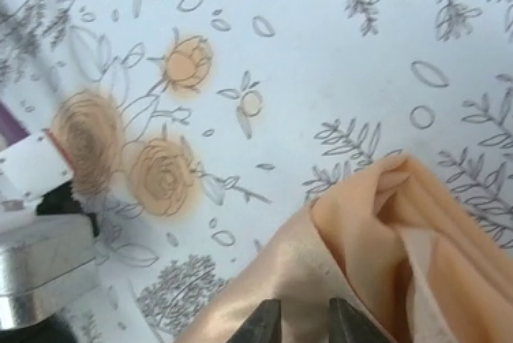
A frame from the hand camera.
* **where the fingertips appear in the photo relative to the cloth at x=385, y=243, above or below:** below
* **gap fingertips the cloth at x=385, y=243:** 1.4 in
